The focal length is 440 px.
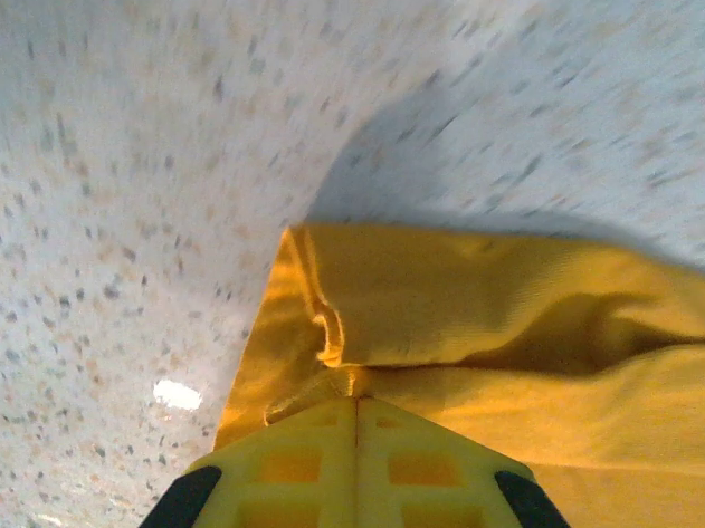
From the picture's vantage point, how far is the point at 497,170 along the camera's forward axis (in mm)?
106

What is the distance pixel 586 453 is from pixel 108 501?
13.4 cm

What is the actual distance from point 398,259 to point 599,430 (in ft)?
0.23

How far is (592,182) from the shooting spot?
0.11 metres

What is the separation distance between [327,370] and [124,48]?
0.09 m

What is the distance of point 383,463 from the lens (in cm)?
6.6

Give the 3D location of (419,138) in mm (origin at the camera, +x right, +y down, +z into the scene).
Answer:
(16, -30, 104)

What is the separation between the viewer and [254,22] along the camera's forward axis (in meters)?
0.10

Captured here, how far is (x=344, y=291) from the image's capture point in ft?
0.34

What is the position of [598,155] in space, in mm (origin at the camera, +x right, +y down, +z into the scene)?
(60, -27, 106)

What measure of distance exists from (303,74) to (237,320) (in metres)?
0.06

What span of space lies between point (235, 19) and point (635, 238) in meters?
0.11

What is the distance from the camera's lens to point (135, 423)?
0.12 metres

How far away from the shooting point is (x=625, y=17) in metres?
0.10

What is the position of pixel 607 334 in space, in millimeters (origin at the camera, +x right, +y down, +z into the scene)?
(65, 18, 110)

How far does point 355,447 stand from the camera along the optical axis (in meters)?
0.07

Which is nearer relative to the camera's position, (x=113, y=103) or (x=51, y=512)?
(x=113, y=103)

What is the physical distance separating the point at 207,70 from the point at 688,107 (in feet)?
0.38

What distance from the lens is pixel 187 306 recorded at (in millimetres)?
111
